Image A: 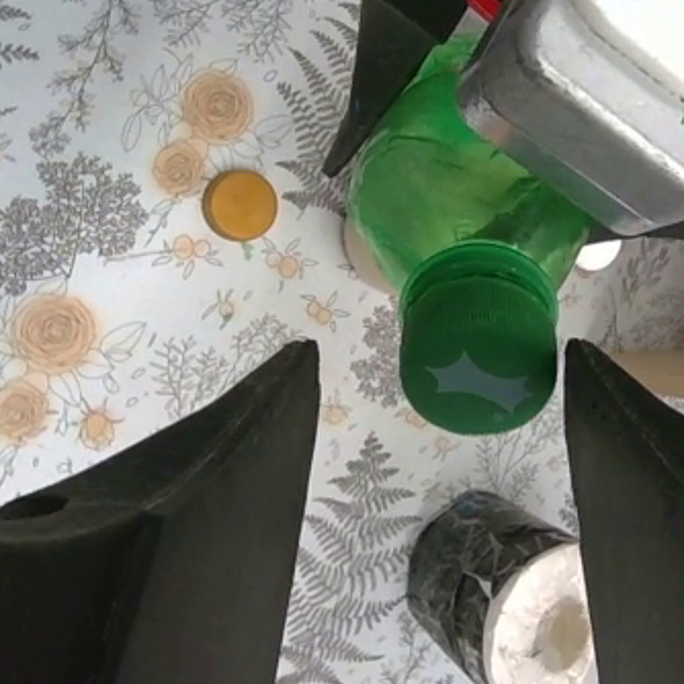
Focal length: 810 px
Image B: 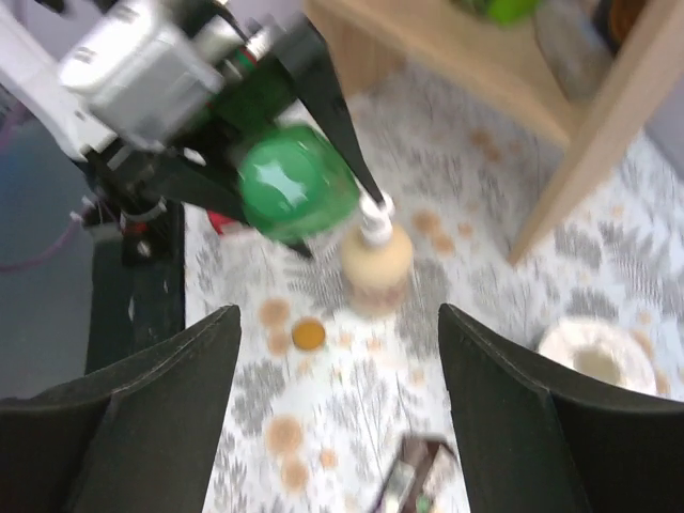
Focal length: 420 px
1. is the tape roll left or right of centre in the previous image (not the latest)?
right
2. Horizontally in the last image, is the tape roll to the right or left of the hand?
right
